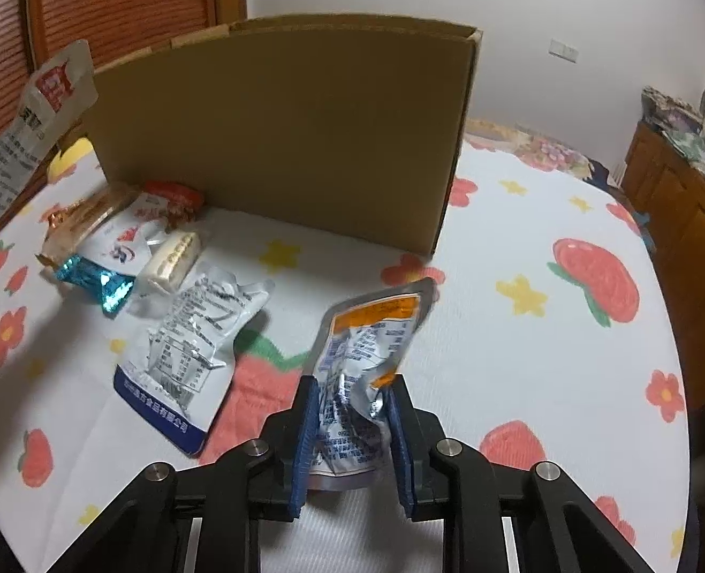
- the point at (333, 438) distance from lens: 0.098 metres
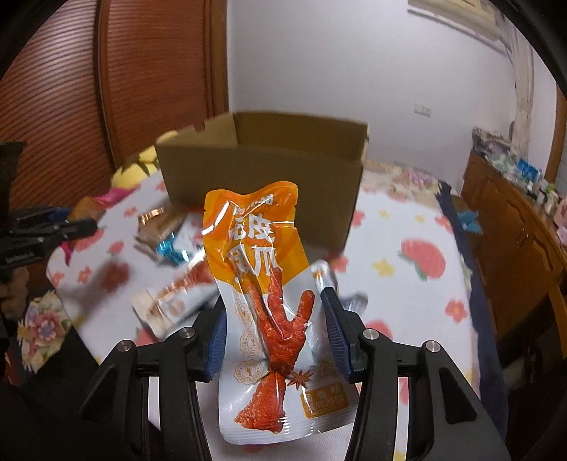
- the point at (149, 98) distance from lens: 0.747 metres
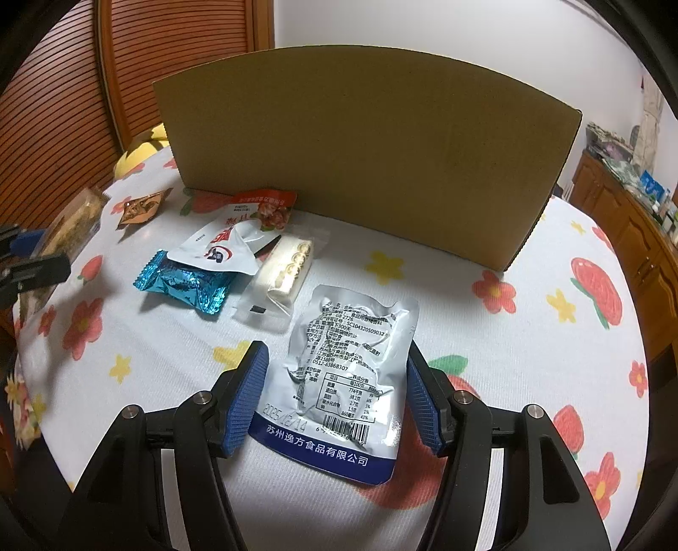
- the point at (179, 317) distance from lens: 0.136 metres
